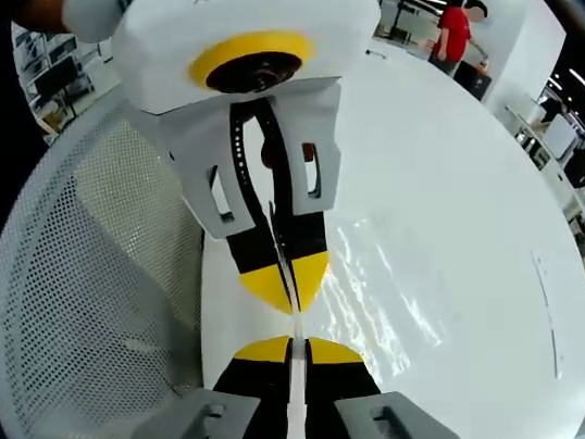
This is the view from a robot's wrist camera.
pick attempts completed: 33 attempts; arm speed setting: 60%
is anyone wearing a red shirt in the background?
yes, one person is
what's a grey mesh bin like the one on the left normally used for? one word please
storage
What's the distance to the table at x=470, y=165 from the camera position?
37.6 cm
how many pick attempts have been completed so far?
33 pick attempts have been completed.
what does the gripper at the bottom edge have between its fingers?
a thin white strip
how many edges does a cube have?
12 edges
